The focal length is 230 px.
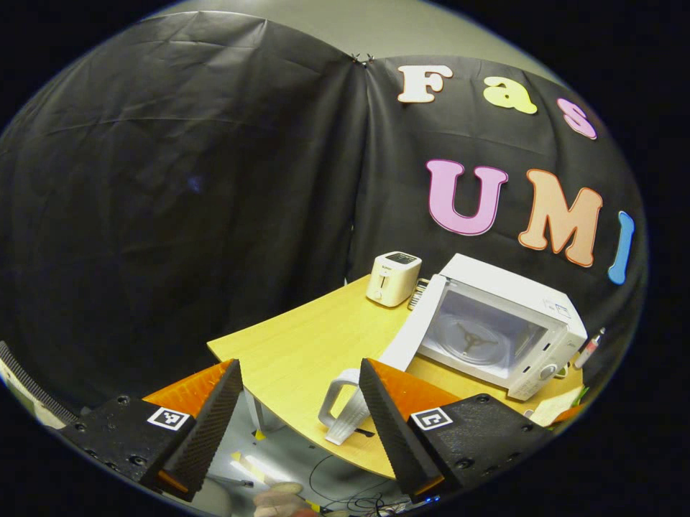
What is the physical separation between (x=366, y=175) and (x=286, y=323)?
30.88 inches

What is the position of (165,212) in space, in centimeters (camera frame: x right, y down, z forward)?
(-45.2, -14.0, 44.5)

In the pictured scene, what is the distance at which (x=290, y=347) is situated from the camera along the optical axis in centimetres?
48.8

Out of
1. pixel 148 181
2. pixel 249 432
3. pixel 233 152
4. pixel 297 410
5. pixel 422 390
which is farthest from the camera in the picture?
pixel 249 432

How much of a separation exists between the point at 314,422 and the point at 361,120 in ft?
3.974

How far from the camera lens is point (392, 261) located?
0.763 metres

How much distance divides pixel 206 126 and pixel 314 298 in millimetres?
901

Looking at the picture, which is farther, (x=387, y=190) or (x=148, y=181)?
(x=387, y=190)

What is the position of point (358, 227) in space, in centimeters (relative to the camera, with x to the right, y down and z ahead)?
(6.4, -16.3, 105.3)

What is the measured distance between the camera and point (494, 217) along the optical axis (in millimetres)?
706

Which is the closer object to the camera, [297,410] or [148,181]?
[297,410]

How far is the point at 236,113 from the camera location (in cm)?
50.1

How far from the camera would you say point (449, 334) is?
544 mm

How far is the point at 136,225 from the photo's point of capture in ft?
1.269

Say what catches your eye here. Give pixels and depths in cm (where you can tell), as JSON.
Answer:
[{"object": "door handle", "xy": [343, 406]}, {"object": "bare turntable", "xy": [469, 337], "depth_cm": 51.9}, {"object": "toaster", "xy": [392, 278], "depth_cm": 73.8}]

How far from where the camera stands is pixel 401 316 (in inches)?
28.78

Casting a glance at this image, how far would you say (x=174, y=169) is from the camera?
0.428 metres

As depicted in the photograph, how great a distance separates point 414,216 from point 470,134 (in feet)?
1.583
